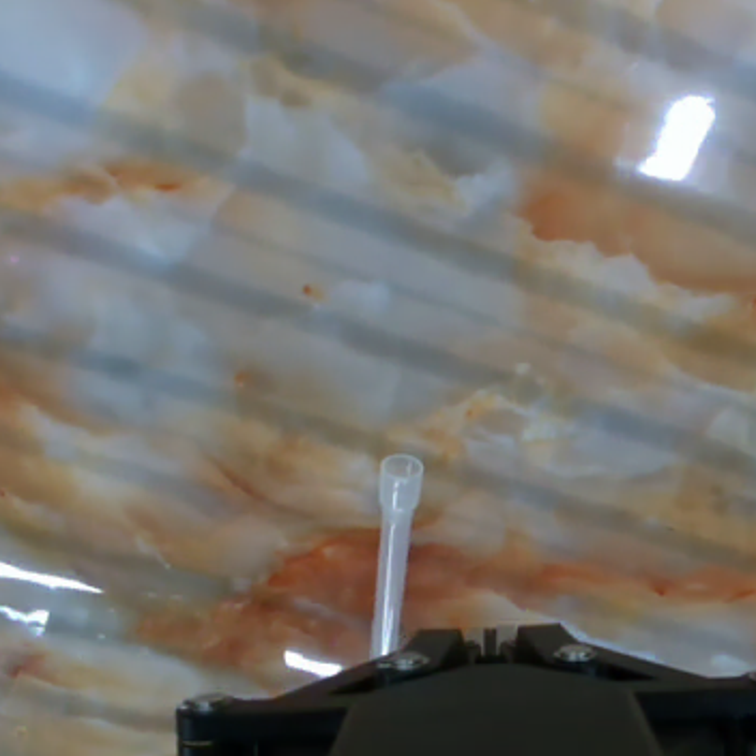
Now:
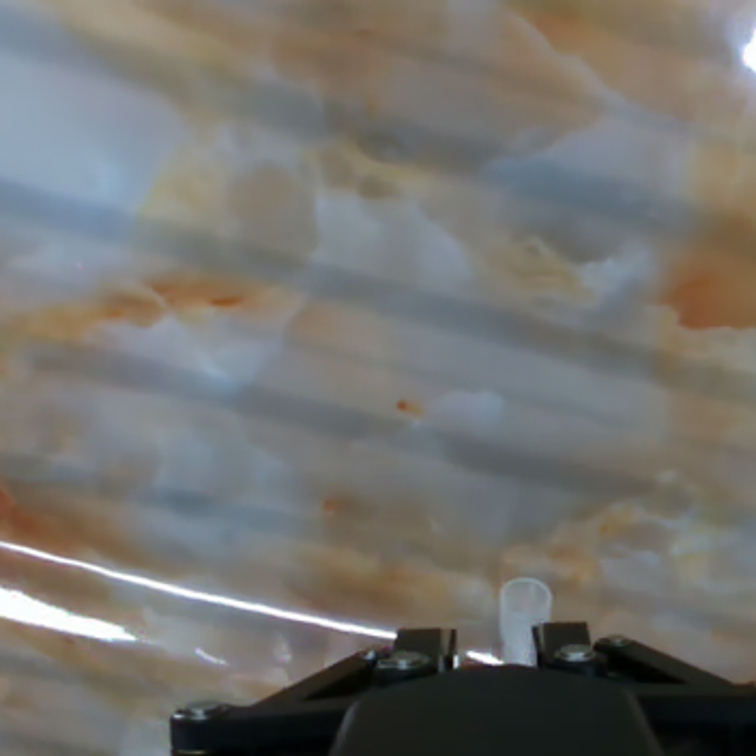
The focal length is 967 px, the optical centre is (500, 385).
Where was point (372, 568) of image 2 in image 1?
[273, 437]
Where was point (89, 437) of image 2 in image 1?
[40, 299]
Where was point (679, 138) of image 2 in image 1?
[533, 79]
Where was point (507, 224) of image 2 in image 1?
[398, 138]
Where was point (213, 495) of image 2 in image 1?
[142, 360]
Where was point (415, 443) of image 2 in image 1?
[316, 324]
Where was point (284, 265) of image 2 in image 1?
[217, 159]
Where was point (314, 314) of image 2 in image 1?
[239, 203]
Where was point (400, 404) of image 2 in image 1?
[305, 289]
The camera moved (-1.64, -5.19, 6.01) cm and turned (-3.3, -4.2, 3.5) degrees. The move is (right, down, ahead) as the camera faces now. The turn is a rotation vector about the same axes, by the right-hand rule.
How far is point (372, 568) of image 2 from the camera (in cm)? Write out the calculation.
Same point in image 1: (273, 437)
Lens distortion: small
Corrected for the turn = (273, 437) rotated by (3.3, 4.2, -3.5) degrees = (349, 392)
Disparity in y = 392 - 568 = -176 px
Pixels from centre = 392 - 385 = 7 px
Depth = (focal length · move down - pixels from centre · move ahead) / disparity = (967 · (-5.19) - 7 · 6.01) / (-176) = (-5018.73 - 42.07) / (-176) = -5060.8 / (-176) = 28.8 cm
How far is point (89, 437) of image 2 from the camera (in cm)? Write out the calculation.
Same point in image 1: (40, 299)
Lens distortion: small
Corrected for the turn = (40, 299) rotated by (3.3, 4.2, -3.5) degrees = (116, 272)
Disparity in y = 272 - 437 = -165 px
Pixels from centre = 272 - 385 = -113 px
Depth = (focal length · move down - pixels from centre · move ahead) / disparity = (967 · (-5.19) - (-113) · 6.01) / (-165) = (-5018.73 - (-679.13)) / (-165) = -4339.6 / (-165) = 26.3 cm
